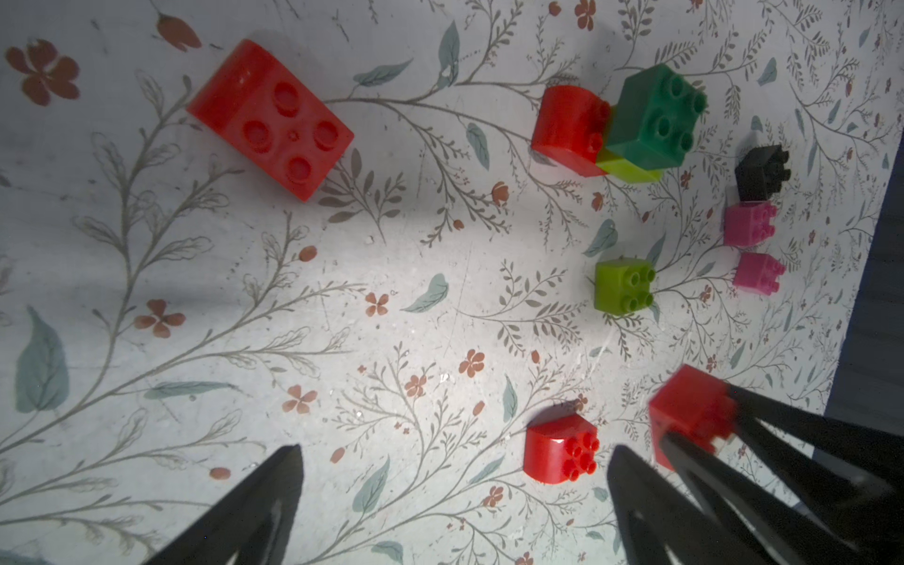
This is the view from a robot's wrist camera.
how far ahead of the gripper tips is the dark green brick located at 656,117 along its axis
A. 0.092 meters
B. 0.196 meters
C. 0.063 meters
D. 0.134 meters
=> A.
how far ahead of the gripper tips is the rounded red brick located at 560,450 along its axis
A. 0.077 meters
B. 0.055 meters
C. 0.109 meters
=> A.
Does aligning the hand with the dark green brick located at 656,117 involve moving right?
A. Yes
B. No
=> A.
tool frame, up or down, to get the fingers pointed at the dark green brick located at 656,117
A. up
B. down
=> A.
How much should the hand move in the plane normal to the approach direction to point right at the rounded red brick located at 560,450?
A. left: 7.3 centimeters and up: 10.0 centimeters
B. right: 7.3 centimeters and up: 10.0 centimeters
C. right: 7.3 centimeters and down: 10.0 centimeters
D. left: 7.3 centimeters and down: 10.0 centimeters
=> C.
